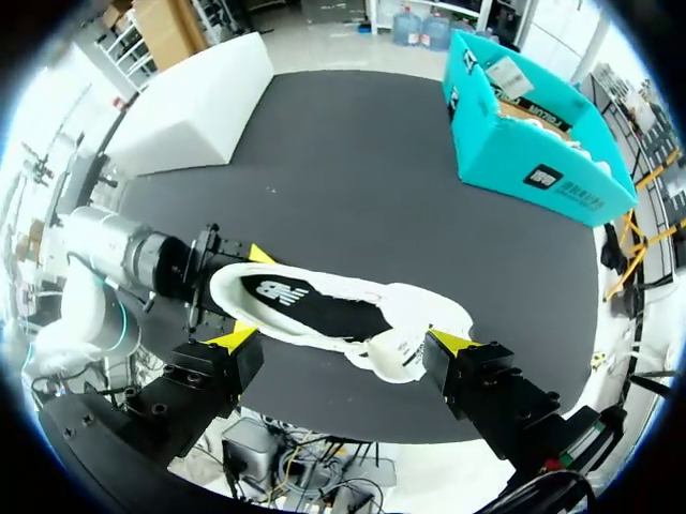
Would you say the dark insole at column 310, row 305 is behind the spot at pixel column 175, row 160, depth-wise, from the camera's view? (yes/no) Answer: no
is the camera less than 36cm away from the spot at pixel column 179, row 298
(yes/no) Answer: yes
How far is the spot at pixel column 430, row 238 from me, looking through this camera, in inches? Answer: 11.8in
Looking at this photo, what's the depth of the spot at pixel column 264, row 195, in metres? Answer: 0.340m
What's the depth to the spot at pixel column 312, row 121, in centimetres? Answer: 37.1cm
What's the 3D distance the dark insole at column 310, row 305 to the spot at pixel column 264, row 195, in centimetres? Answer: 19.4cm
